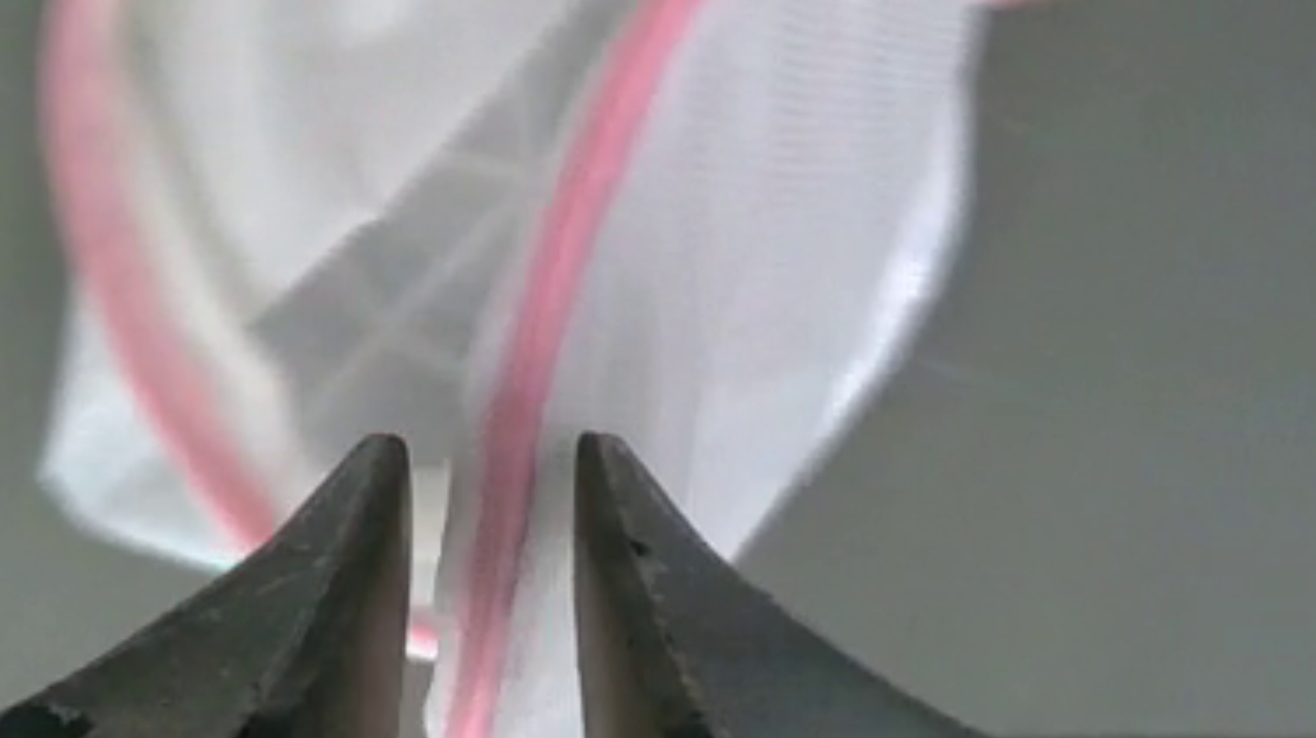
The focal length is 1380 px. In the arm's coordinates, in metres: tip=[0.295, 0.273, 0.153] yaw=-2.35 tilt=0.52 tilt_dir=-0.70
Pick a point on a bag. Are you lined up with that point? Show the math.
Bag: at (512, 50)
Where the gripper would land: (490, 459)
Offset right in the image ≈ -0.002 m
Offset up in the image ≈ 0.026 m
Image right, in the arm's axes = (cos(yaw), sin(yaw)) = (cos(-2.35), sin(-2.35)) = (-0.703, -0.711)
Image up, in the arm's axes = (-sin(yaw), cos(yaw)) = (0.711, -0.703)
Move = offset right × image right + offset up × image up = -0.002 × (-0.703, -0.711) + 0.026 × (0.711, -0.703) = (0.020, -0.017) m
Goal = tip + move = (0.295, 0.273) + (0.020, -0.017) = (0.315, 0.256) m
Length of the move = √(0.020² + (-0.017)²) = 0.026 m
Lined up (within 0.02 m)? 0.026 ≥ 0.02, so no
